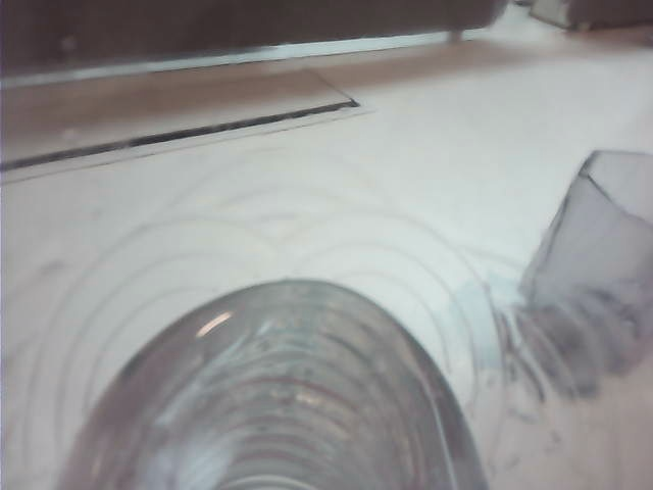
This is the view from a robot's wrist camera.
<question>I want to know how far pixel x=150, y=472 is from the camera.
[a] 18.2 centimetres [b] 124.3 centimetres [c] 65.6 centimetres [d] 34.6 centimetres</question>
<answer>a</answer>
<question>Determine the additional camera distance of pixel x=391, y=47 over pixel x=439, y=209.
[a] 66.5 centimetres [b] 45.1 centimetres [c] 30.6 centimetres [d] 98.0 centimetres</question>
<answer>c</answer>
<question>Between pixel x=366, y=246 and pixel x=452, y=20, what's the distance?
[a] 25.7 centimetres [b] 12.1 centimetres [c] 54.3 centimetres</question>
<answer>c</answer>
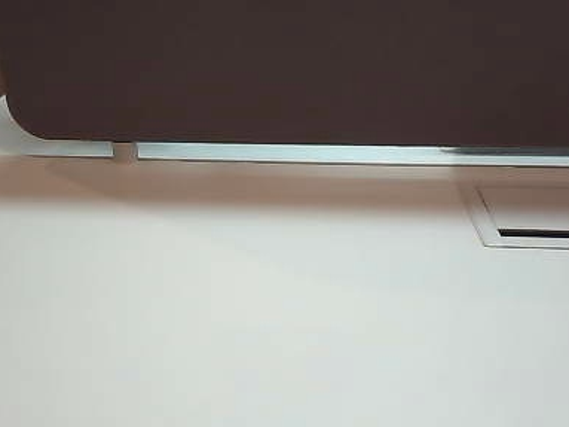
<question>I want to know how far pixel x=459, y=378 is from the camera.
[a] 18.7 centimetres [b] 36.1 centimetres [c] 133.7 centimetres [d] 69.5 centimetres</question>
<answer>b</answer>
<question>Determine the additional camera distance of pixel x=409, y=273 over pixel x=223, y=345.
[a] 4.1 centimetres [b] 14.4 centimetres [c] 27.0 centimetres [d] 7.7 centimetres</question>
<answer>d</answer>
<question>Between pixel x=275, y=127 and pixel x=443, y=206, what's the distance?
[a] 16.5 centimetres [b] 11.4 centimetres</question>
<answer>a</answer>
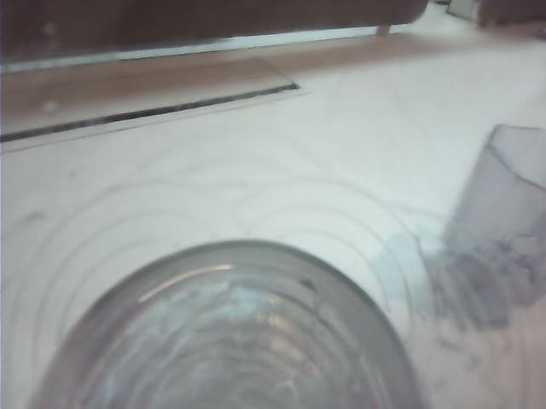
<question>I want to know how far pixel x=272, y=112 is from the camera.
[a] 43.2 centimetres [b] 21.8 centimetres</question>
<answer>a</answer>
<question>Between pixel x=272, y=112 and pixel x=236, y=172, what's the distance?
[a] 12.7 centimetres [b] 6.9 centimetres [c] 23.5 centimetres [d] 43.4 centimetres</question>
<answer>a</answer>
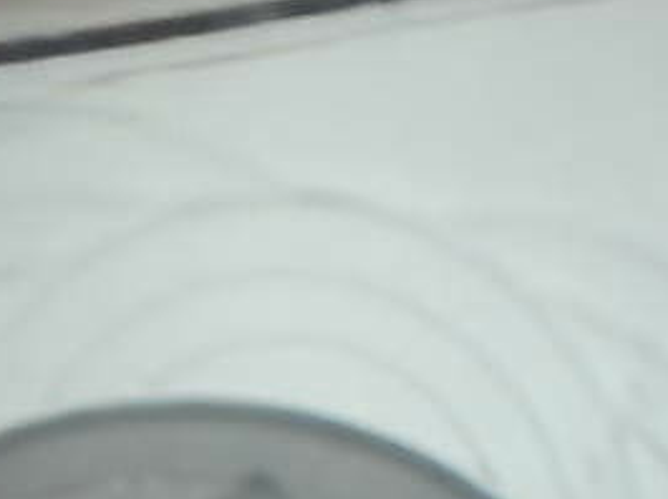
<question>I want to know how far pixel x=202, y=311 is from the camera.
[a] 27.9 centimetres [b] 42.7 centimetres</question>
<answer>a</answer>
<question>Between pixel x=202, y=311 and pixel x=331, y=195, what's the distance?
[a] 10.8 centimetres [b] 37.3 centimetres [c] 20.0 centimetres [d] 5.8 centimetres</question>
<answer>d</answer>
